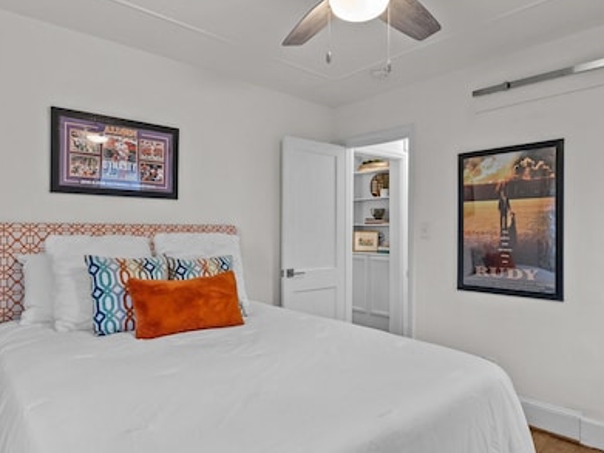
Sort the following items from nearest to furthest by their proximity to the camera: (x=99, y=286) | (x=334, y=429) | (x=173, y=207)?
(x=334, y=429) → (x=99, y=286) → (x=173, y=207)

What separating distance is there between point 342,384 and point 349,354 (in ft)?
1.12

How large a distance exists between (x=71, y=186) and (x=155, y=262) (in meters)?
0.81

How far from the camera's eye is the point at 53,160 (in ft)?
8.85

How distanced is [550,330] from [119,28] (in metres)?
3.35

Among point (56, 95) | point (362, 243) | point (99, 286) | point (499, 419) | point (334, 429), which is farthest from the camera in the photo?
point (362, 243)

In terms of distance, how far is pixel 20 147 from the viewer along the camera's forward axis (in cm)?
260

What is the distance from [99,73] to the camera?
113 inches

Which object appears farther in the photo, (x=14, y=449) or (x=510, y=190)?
(x=510, y=190)

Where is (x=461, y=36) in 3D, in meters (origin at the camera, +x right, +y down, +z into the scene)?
(1.01, -1.20, 2.75)

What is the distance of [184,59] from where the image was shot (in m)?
3.21

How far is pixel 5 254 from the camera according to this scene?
2.45 meters

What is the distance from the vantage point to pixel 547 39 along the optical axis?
2782 millimetres

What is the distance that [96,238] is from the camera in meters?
2.60

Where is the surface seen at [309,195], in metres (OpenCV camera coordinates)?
(0.07, -0.27, 3.94)

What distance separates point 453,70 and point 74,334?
3.09 m

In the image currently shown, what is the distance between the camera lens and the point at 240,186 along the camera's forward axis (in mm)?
3605

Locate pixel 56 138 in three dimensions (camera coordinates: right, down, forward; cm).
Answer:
(-149, -53, 270)

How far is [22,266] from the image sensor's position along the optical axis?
2.49 m

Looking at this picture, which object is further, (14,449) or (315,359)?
(315,359)

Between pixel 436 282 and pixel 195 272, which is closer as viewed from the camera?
pixel 195 272

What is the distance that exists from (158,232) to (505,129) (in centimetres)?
255

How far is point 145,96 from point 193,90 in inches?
15.2
